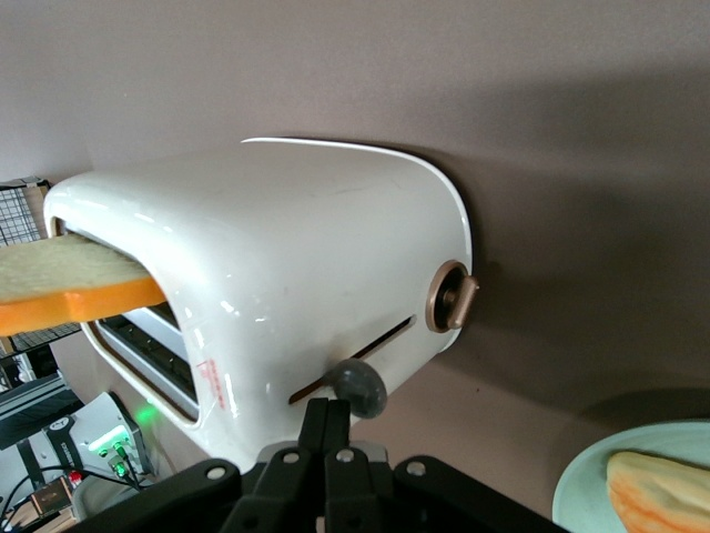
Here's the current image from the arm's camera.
closer one (the toaster button located at (359, 388), the bronze dial located at (450, 297)) = toaster button
farther from lens, the surface at (255, 318) or the surface at (551, 134) = surface at (551, 134)
straight-line distance the bronze dial located at (450, 297) to the surface at (365, 108) (m) = 0.136
the toaster button located at (359, 388)–the surface at (437, 291) distance (m) = 0.079
d(the surface at (557, 57), the surface at (557, 30)) (m) = 0.011
dist the surface at (48, 163) to the surface at (551, 134) (m) = 0.870
the surface at (557, 30) camera range (m) = 0.193
